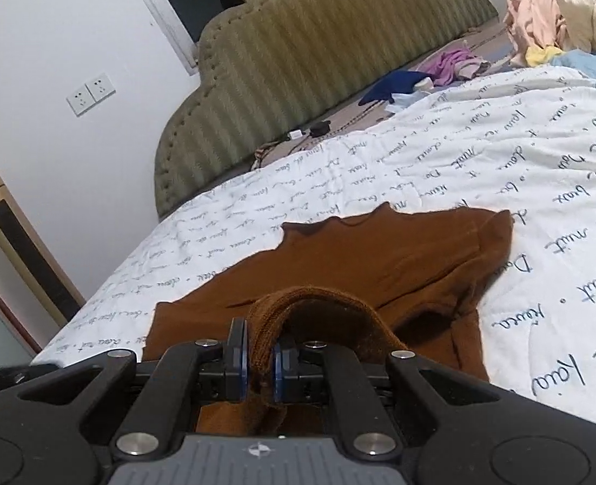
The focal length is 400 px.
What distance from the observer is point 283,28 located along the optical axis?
145.9 centimetres

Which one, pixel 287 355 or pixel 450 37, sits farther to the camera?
pixel 450 37

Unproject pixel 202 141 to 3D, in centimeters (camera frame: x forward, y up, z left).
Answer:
(142.9, 37.4, 35.2)

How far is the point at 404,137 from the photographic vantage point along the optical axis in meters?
0.705

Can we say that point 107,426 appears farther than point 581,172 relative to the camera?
No

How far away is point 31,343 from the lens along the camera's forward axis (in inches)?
51.40

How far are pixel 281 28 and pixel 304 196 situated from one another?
106.5cm

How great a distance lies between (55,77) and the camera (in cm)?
119.9

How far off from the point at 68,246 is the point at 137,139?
1.583ft

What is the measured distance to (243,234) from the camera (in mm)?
694

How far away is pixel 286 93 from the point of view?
1.523 m

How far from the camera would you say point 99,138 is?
4.316ft

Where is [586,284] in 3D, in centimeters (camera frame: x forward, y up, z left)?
(25.6, -3.5, -22.8)

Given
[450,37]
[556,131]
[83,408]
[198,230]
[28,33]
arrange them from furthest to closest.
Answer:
[450,37], [28,33], [198,230], [556,131], [83,408]

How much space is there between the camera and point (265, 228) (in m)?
0.674

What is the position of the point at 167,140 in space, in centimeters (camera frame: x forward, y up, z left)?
(138.1, 37.2, 47.2)

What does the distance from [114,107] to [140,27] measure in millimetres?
333

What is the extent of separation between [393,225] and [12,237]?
3.802ft

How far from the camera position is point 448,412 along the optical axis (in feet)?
0.213

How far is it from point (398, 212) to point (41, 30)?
57.49 inches

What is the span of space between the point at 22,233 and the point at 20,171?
12.17 inches

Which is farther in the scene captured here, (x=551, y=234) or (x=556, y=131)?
(x=556, y=131)

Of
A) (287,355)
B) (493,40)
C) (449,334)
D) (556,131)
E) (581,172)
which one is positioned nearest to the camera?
(287,355)
